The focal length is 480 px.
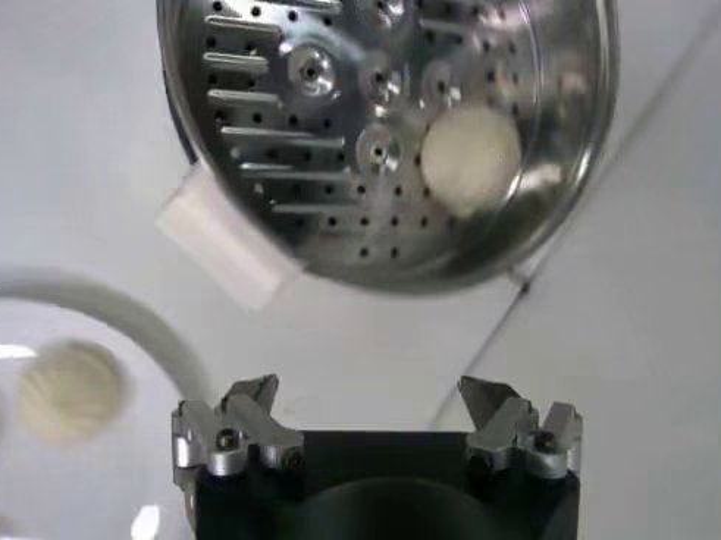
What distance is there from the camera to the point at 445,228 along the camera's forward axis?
361mm

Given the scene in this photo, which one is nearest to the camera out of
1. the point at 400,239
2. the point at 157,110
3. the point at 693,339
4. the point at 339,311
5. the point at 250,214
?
the point at 250,214

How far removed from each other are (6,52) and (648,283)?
1.955ft

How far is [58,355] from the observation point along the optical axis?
403 millimetres

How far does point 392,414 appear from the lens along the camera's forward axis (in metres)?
0.52

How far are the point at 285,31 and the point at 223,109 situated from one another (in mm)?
70

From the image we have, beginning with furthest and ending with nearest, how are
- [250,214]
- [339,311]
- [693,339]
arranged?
1. [339,311]
2. [693,339]
3. [250,214]

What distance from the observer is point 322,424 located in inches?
19.42

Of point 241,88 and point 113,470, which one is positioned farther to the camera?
point 113,470

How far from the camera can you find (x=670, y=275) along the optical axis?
1.425 ft

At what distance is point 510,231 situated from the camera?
33.6 centimetres

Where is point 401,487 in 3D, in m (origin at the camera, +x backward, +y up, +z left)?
(-0.136, -0.062, -0.012)

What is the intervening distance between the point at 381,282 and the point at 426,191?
0.341 feet

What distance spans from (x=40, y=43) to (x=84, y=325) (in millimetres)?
244

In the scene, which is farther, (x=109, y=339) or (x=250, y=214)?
(x=109, y=339)

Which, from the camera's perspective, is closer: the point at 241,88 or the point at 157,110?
the point at 241,88

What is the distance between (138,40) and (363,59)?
223mm

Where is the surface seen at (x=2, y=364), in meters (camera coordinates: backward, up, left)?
(-0.389, -0.079, 0.299)

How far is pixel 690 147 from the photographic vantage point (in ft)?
1.64

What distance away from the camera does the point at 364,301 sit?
1.650 ft

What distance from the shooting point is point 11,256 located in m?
0.40

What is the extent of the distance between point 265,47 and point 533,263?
1.297 ft

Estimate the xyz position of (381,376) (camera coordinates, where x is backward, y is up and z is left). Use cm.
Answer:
(-51.2, -11.3, -2.1)
